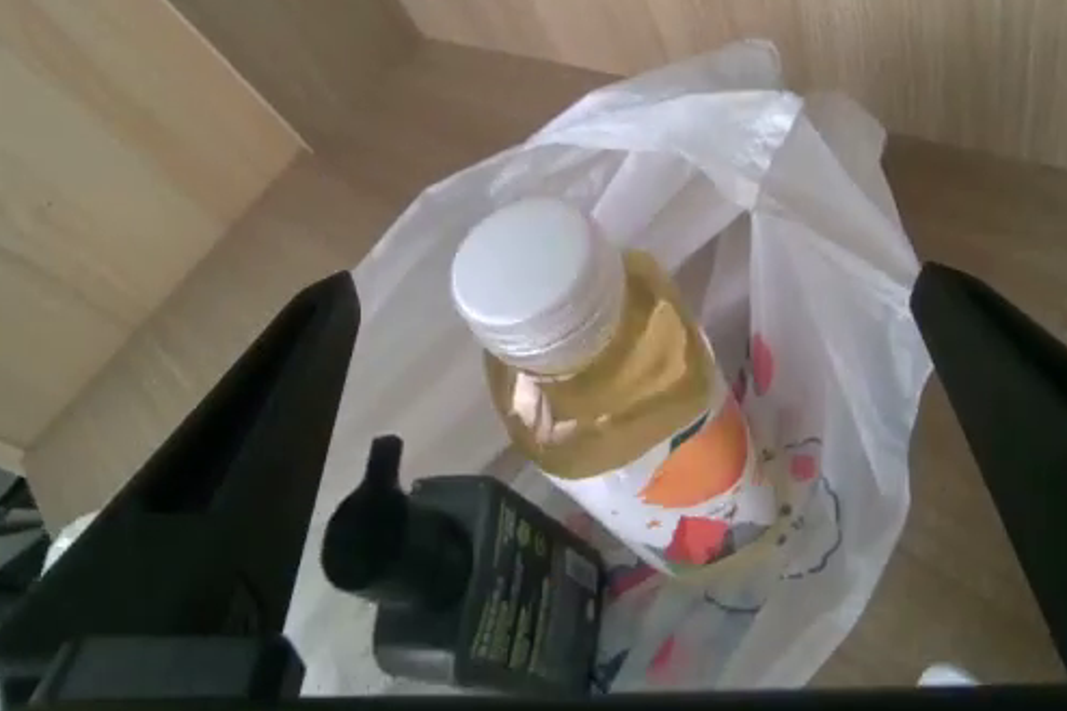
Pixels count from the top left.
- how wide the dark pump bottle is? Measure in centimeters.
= 6.2
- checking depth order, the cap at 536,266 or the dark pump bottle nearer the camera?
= cap
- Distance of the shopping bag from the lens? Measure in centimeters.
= 28.2
